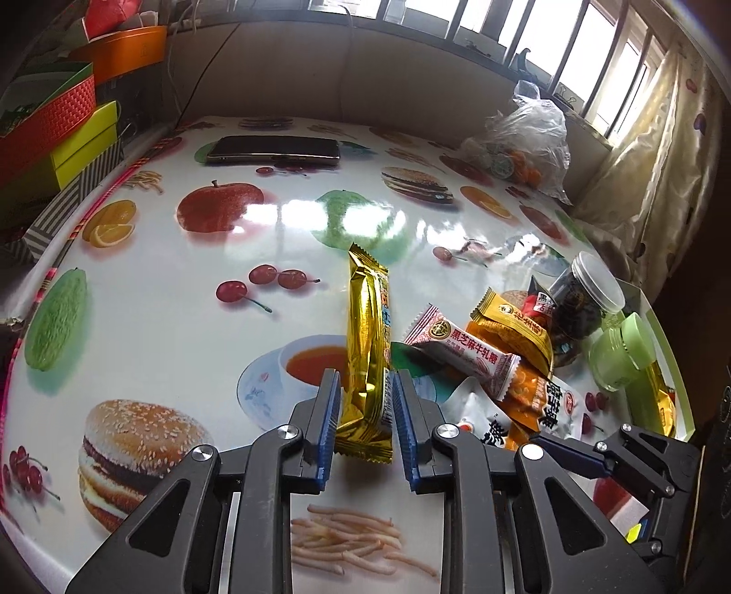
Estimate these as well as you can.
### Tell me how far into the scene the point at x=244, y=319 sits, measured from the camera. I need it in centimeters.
15.9

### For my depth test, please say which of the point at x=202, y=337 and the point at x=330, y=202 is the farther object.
point at x=330, y=202

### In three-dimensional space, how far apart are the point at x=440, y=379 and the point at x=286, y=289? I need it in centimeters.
11.3

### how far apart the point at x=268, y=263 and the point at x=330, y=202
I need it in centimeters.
9.8

